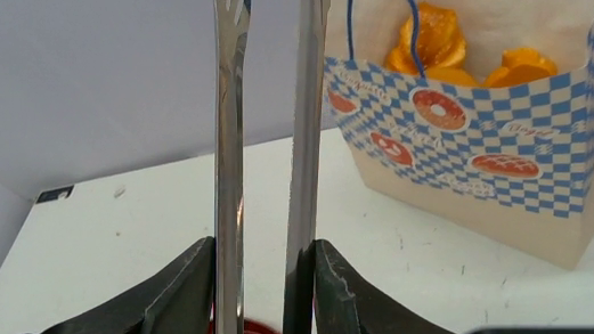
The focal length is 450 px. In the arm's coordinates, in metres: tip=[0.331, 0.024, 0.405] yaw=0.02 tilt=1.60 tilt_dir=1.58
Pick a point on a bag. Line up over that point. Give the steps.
Bag: pixel (488, 165)
Spot straight below the gripper: (264, 250)
Error right in the image ≈ 0.107 m
Error up in the image ≈ 0.199 m
Image right, in the arm's axes = (cos(yaw), sin(yaw)) = (cos(0.02), sin(0.02)) = (1.000, 0.020)
Image up, in the arm's axes = (-sin(yaw), cos(yaw)) = (-0.020, 1.000)
Move = error right * image right + error up * image up = 0.107 * (1.000, 0.020) + 0.199 * (-0.020, 1.000) = (0.103, 0.201) m
Goal = tip + move = (0.331, 0.024) + (0.103, 0.201) = (0.434, 0.225) m
Length of the move = sqrt(0.103^2 + 0.201^2) = 0.226 m
Lined up to begin with (within 0.02 m)? 0.226 >= 0.02, so no
